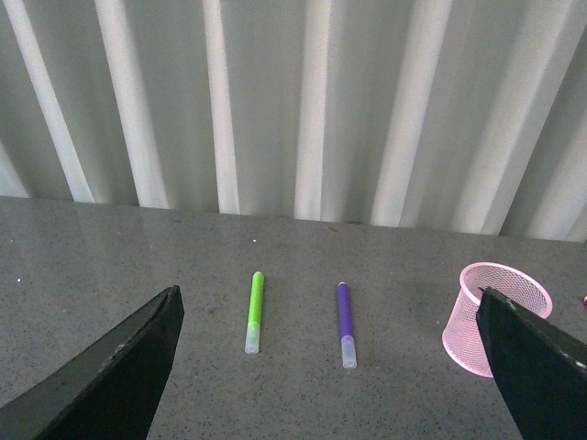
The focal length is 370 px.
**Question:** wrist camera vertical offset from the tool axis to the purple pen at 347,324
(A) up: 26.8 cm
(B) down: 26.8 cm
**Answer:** B

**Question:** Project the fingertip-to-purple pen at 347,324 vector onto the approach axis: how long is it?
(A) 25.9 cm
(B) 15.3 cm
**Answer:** A

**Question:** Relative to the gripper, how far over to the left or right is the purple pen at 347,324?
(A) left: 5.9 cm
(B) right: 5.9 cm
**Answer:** B

